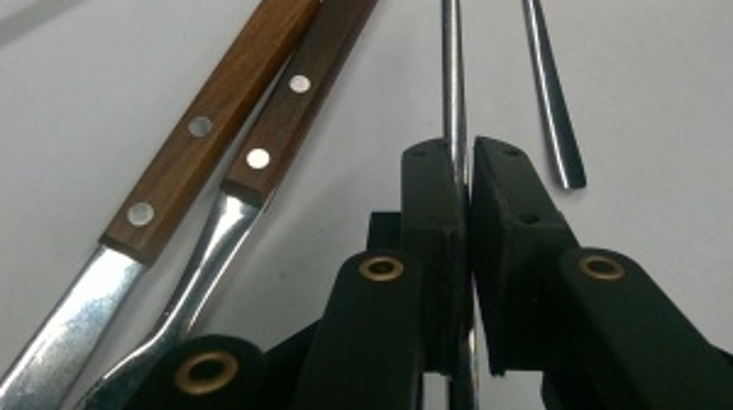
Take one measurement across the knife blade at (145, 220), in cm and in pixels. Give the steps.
True size ≈ 1.4 cm
Opposite edges: (123, 205), (169, 236)
Size in pixels = √((169 − 123)² + (236 − 205)²) = 55 px
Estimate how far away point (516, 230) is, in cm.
7.7
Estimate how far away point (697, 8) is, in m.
0.22
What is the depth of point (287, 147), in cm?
14.6
